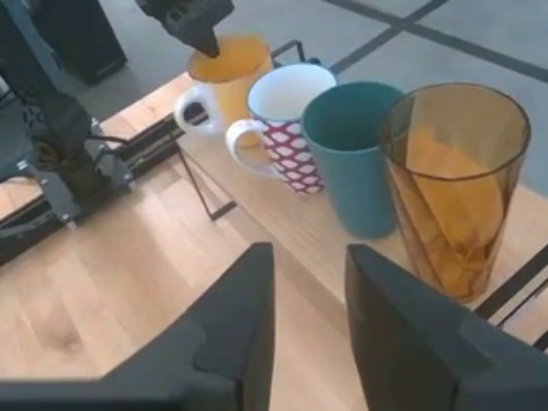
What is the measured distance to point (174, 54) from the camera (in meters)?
2.637

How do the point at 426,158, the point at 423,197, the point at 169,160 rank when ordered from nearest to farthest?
1. the point at 423,197
2. the point at 426,158
3. the point at 169,160

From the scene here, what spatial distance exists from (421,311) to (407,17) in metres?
2.643

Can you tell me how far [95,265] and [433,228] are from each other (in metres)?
0.529

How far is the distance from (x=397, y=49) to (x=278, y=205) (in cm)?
198.5

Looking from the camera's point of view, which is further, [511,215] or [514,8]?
[514,8]

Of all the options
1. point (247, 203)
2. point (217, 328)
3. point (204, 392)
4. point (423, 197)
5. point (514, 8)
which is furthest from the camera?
point (514, 8)

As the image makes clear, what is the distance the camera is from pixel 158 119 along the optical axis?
36.64 inches

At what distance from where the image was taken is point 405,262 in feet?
1.474

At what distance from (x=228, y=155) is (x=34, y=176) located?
39.5 centimetres

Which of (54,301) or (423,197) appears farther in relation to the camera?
(54,301)

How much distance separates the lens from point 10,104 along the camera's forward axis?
2381mm

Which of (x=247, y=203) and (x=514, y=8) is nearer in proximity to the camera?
(x=247, y=203)

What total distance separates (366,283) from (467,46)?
238.0 centimetres

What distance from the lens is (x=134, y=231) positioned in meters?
0.765

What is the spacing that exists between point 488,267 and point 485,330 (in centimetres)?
33.4

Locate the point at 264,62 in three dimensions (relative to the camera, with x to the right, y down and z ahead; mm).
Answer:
(-10, -148, 543)

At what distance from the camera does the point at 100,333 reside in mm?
659

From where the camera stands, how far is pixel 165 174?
83.3cm

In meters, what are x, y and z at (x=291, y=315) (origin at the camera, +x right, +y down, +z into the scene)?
(0.021, 0.127, 0.615)

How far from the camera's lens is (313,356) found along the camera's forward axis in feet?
1.892

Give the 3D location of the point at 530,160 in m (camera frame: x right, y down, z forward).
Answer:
(0.851, -0.151, 1.743)

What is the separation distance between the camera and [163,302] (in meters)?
0.669
